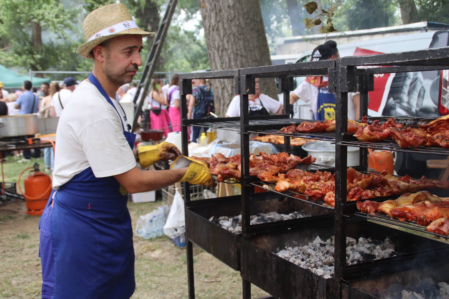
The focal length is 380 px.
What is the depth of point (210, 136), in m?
6.627
